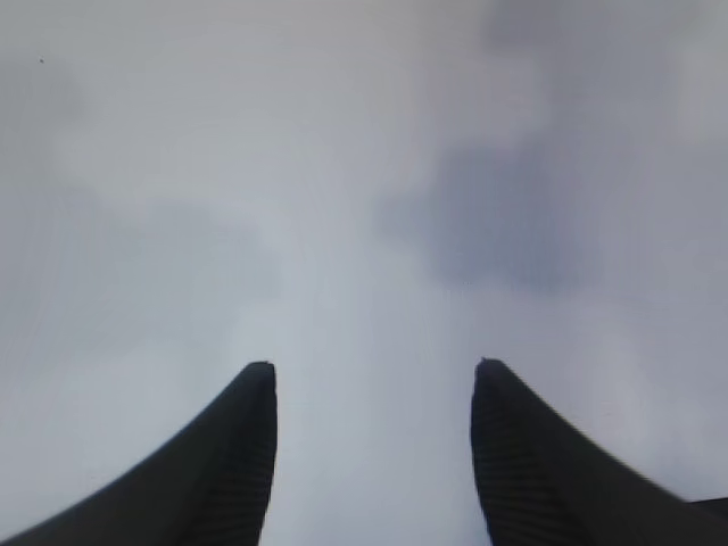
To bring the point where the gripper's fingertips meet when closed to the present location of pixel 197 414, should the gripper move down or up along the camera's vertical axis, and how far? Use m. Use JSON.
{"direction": "down", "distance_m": 0.042}

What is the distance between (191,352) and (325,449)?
7.7 centimetres

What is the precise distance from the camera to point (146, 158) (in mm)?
265

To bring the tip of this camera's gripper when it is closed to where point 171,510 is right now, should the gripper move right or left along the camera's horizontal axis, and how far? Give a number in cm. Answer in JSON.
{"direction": "left", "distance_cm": 2.5}

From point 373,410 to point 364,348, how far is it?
1.12 inches

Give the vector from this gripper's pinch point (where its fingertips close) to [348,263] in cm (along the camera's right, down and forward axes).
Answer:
(-1.0, -2.8, 14.2)

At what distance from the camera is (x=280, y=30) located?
270 mm

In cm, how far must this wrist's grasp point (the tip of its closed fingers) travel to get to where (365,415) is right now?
14.5

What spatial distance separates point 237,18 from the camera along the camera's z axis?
0.270 m

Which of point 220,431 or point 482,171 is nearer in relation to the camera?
point 220,431

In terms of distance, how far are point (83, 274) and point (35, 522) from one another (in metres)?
0.114

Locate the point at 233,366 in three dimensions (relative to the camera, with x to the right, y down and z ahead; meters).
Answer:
(-0.060, 0.052, 0.259)

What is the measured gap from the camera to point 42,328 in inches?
10.24

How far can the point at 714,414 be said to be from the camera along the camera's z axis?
0.852ft

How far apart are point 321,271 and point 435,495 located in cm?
11.5

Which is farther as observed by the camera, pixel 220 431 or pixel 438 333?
pixel 438 333

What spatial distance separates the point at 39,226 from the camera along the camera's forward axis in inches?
10.34

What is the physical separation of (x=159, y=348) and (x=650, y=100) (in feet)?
0.847

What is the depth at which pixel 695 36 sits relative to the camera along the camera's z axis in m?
0.271

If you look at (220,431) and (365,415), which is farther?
(365,415)

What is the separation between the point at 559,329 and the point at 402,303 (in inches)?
2.91

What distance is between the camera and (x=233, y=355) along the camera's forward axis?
0.260 m

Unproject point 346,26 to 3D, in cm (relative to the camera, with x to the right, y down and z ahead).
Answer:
(-0.9, -11.0, 27.0)

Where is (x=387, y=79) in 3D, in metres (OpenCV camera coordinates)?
(0.011, -0.084, 0.268)

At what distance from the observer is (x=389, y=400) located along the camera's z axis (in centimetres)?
25.9
